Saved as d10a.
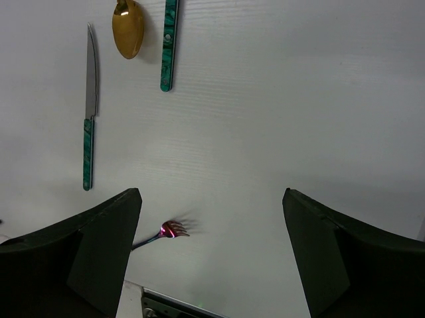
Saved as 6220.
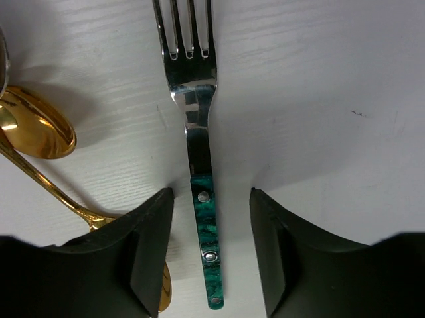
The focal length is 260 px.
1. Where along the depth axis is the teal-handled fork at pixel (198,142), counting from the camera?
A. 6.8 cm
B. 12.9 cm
B
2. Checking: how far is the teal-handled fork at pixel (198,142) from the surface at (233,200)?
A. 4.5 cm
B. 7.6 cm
A
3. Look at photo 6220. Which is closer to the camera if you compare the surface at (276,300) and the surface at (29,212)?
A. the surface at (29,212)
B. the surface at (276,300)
B
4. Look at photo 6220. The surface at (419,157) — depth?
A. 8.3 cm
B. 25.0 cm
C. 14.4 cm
C
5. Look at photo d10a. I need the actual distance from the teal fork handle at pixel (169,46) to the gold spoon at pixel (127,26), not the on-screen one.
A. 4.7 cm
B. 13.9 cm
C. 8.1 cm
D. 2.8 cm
A
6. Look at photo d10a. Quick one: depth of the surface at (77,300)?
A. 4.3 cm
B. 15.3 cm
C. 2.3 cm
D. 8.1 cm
D
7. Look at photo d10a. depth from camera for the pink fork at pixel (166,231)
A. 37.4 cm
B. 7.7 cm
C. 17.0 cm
A
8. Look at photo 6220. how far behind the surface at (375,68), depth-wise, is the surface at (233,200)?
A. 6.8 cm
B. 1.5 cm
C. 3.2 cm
C
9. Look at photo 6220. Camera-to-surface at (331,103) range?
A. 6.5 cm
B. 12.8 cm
B
